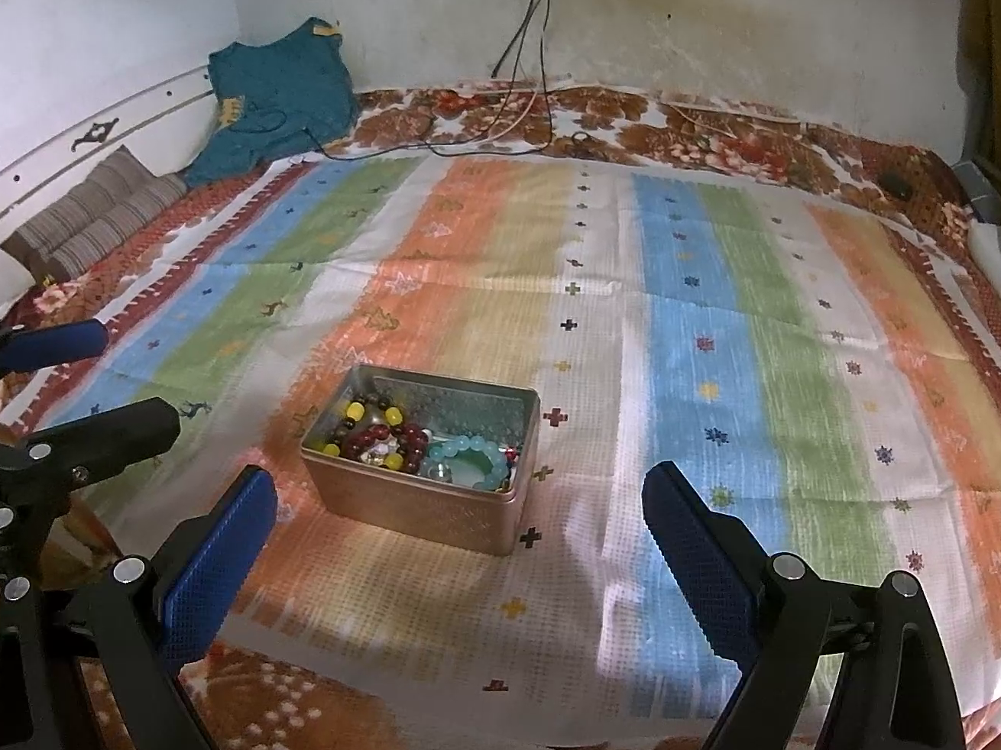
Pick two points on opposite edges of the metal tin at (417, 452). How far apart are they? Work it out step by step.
True span: about 11.3 cm
Opposite edges: (402, 532), (432, 375)
Apparent span = sqrt((432 - 402)^2 + (532 - 375)^2) = 160 px
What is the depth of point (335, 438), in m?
0.325
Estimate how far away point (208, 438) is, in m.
0.361
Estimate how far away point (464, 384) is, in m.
0.329
